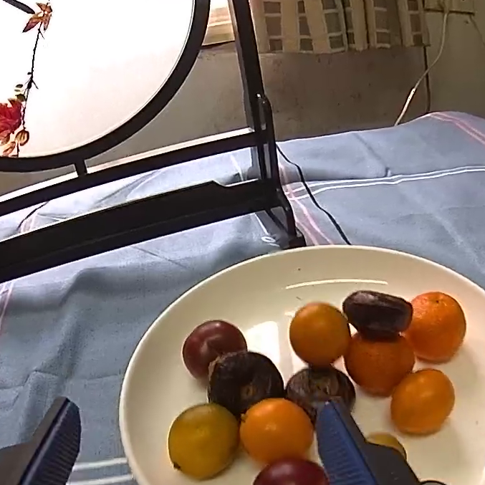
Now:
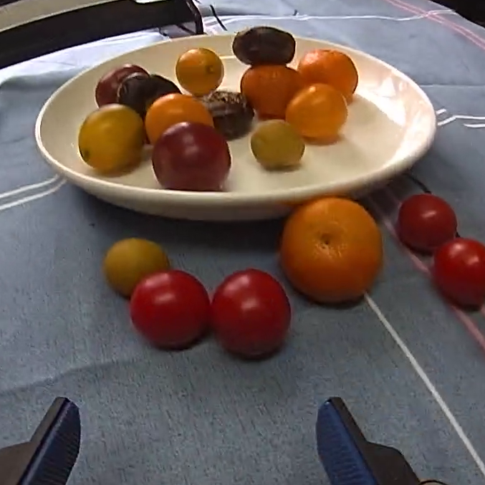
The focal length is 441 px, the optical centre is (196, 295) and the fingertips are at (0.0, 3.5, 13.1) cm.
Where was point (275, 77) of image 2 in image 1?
[382, 359]
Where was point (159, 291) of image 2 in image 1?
out of view
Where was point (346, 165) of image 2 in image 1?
[450, 469]
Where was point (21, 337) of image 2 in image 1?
out of view
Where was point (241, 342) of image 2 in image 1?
out of view
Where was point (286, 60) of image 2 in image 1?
[395, 332]
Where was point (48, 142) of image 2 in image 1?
[133, 422]
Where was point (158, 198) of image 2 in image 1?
out of view
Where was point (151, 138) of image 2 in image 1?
[247, 447]
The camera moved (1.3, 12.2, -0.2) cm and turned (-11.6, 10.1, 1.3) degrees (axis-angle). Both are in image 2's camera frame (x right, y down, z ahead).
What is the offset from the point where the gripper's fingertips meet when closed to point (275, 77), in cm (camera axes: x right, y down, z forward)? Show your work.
Same point in image 1: (382, 359)
Lens distortion: too large to triangulate
Depth by eye ≈ 25.5 cm
Right of the camera ≈ 5.0 cm
Down from the camera ≈ -14.0 cm
Offset = (right, down, depth) - fingertips = (5.0, -14.0, 25.5) - (0.0, 3.5, 13.1) = (5.0, -17.5, 12.4) cm
Is that point where the fingertips would close? no
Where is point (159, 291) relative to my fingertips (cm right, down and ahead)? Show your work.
Same point in image 1: out of view, so can't triangulate
Depth by eye ≈ 16.4 cm
Right of the camera = (x - centre x) * depth / focal length = (159 - 196) * 16.4 / 441 = -1.4 cm
Down from the camera = (y - centre y) * depth / focal length = (291 - 295) * 16.4 / 441 = -0.1 cm
Offset = (right, down, depth) - fingertips = (-1.4, -0.1, 16.4) - (0.0, 3.5, 13.1) = (-1.4, -3.6, 3.3) cm
Is that point where the fingertips would close? no
